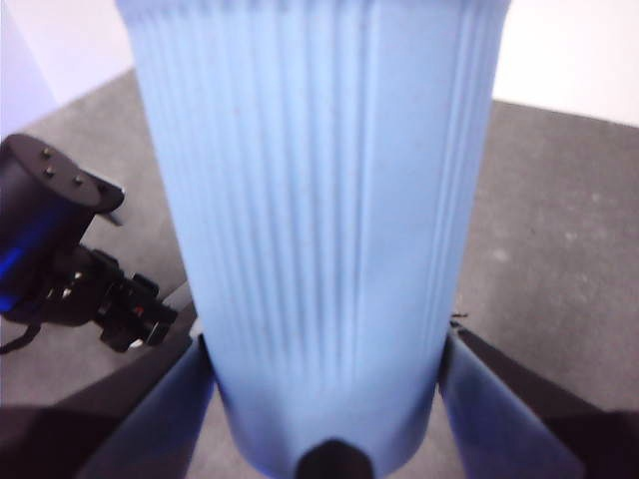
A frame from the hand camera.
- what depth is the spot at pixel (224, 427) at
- Roughly 38.5 cm from the viewpoint.
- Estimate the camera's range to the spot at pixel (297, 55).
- About 5.9 cm from the camera.
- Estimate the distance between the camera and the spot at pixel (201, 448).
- It's about 37.2 cm away.
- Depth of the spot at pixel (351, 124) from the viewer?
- Estimated at 6.5 cm.
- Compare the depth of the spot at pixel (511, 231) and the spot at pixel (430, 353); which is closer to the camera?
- The spot at pixel (430, 353) is nearer.
